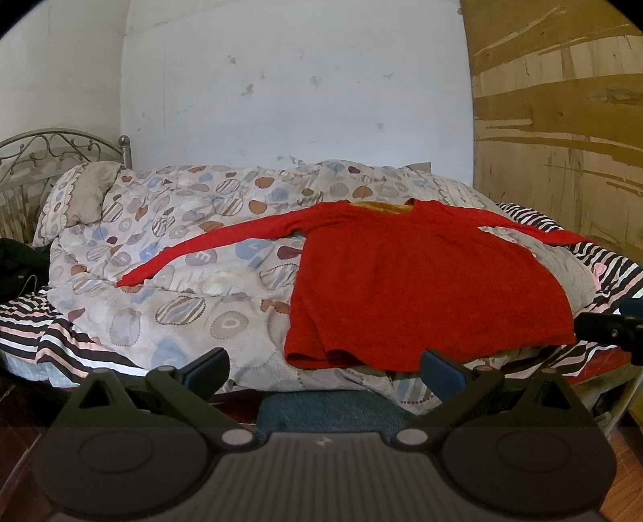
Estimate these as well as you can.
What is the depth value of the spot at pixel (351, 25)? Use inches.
About 49.1 in
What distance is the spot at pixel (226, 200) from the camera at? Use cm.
About 72.0 cm
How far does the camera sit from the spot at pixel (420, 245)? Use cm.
About 45.3 cm
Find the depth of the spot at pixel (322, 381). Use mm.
About 254 mm
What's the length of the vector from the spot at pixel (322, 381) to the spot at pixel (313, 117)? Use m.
About 1.592 m
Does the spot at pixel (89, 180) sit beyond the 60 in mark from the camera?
No
